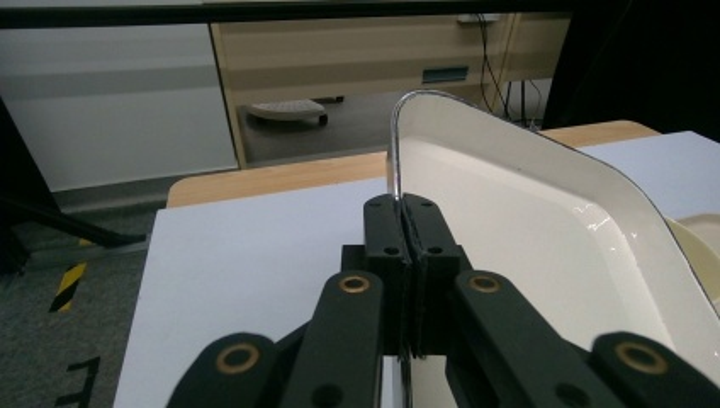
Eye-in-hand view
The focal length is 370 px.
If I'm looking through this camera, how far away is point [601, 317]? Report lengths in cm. about 18.7 centimetres
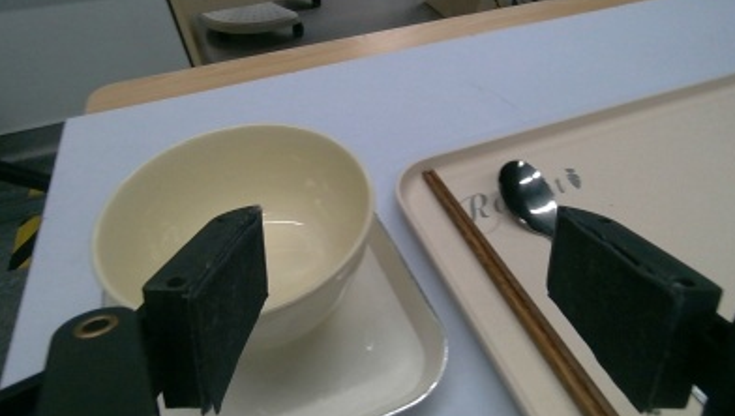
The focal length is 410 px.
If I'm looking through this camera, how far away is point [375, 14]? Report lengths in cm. about 192.7 centimetres
